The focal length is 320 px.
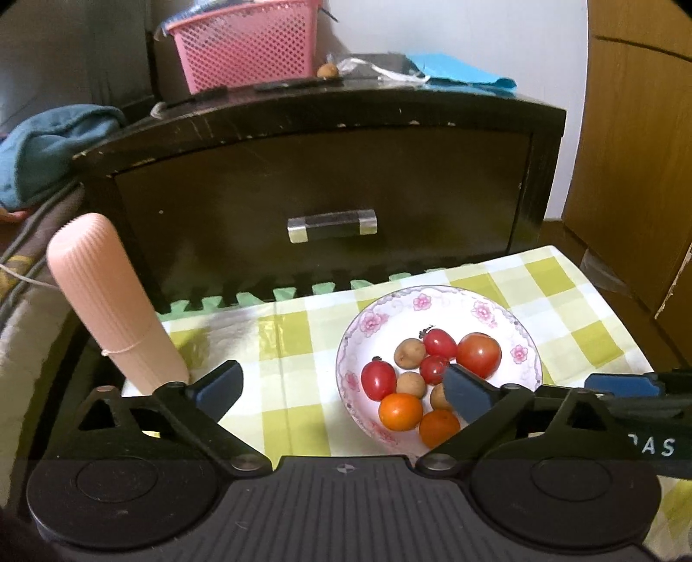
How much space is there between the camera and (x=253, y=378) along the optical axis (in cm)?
30.1

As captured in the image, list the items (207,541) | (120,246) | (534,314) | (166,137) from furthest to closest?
1. (534,314)
2. (166,137)
3. (120,246)
4. (207,541)

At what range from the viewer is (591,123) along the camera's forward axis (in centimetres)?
60.5

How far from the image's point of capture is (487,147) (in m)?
0.295

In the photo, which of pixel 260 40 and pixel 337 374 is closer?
pixel 337 374

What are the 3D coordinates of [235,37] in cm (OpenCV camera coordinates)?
(-16.8, -39.2, 36.0)

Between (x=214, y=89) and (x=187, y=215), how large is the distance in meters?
0.225

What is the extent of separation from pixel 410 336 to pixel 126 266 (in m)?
0.263

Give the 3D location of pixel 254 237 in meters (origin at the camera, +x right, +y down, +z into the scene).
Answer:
(-0.099, -0.060, 0.340)

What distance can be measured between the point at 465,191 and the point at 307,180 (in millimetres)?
173

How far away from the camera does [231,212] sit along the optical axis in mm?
316

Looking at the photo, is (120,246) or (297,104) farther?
(297,104)

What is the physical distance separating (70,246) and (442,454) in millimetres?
229

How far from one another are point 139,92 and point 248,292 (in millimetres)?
421

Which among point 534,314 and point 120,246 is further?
point 534,314

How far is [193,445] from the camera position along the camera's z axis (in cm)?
6.7

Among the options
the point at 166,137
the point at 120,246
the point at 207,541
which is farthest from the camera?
the point at 166,137

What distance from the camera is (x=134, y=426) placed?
0.212 ft

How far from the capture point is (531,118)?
271 mm

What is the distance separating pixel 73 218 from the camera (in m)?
0.267

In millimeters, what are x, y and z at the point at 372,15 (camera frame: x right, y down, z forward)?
(55, -563, 474)

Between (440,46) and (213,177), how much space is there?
0.587m

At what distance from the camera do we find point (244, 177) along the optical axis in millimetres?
293
